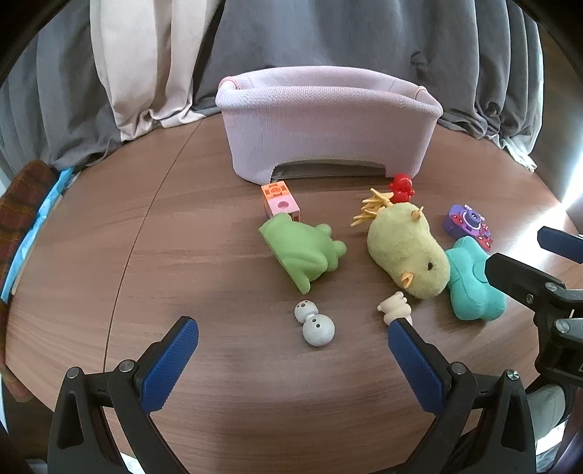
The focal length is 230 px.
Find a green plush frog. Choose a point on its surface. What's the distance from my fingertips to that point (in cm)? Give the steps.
Where the fingertips would meet: pixel (291, 311), depth: about 13.1 cm
Green plush frog: pixel (304, 249), depth: about 12.9 cm
Ahead = object depth - fingertip depth = 12.9 - 13.1 = -0.2 cm
Right of the fingertips: about 0.8 cm
Down from the fingertips: about -3.7 cm
Distance = sqrt(ahead^2 + right^2 + down^2) = sqrt((-0.2)^2 + 0.8^2 + (-3.7)^2) = 3.8 cm
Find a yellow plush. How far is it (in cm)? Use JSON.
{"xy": [401, 244], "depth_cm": 13.8}
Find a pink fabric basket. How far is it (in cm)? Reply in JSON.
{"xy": [282, 116], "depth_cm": 16.6}
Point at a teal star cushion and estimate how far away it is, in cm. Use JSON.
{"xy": [474, 300], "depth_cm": 12.3}
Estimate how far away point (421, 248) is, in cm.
13.2
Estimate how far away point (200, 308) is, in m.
0.16
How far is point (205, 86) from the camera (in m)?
0.37
